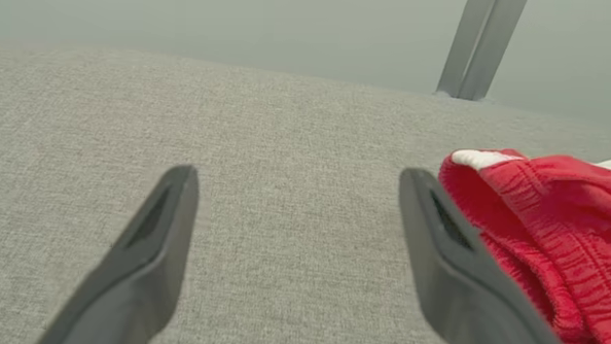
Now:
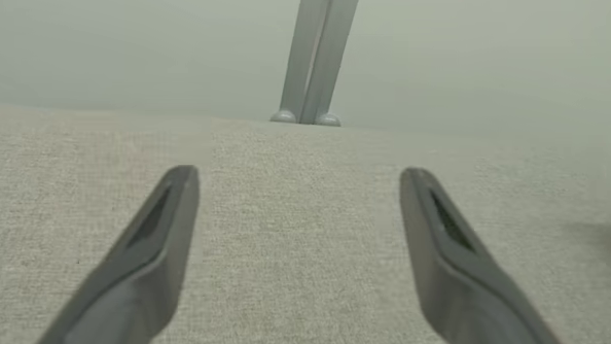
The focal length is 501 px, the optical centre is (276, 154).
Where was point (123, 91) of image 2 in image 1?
[290, 62]
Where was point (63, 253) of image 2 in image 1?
[302, 185]
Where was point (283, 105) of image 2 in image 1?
[442, 80]
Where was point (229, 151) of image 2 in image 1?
[423, 118]
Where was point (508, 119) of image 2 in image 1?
out of view
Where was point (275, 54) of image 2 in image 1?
[439, 34]
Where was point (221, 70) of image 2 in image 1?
[384, 48]
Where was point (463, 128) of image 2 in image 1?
out of view
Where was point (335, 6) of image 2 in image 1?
out of view
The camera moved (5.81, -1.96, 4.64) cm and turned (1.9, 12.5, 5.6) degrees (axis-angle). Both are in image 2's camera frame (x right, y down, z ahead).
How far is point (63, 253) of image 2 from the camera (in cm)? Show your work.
Same point in image 1: (302, 185)
Lens distortion: small
Without the rotation = (302, 185) rotated by (-1.9, -12.5, -5.6) degrees = (196, 205)
Shift in x = 196 - 63 = 133 px
Pixels from centre = 196 - 276 = -80 px
Depth = (focal length · move right - pixels from centre · move ahead) / shift = (501 · 5.81 - (-80) · 4.64) / 133 = (2910.81 - (-371.2)) / 133 = 3282.01 / 133 = 24.7 cm
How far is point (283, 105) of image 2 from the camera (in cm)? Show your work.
Same point in image 1: (442, 80)
Lens distortion: small
Without the rotation = (442, 80) rotated by (-1.9, -12.5, -5.6) degrees = (320, 90)
Shift in x = 320 - 283 = 37 px
Pixels from centre = 320 - 276 = 44 px
Depth = (focal length · move right - pixels from centre · move ahead) / shift = (501 · 5.81 - 44 · 4.64) / 37 = (2910.81 - 204.16) / 37 = 2706.65 / 37 = 73.2 cm
